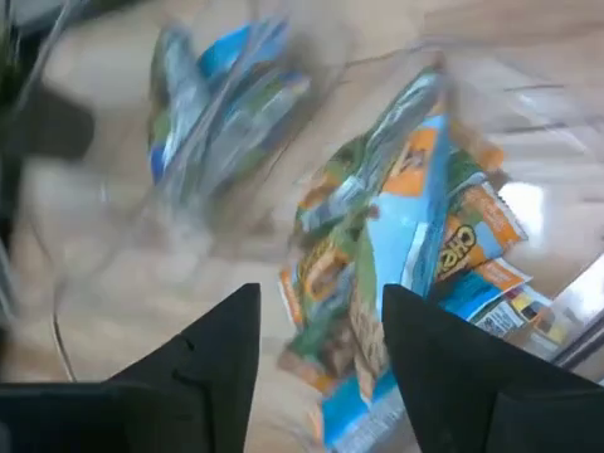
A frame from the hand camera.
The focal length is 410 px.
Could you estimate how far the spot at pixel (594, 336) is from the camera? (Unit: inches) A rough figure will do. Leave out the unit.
7
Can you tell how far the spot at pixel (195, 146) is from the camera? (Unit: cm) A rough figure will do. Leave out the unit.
26
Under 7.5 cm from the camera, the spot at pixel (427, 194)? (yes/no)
No.
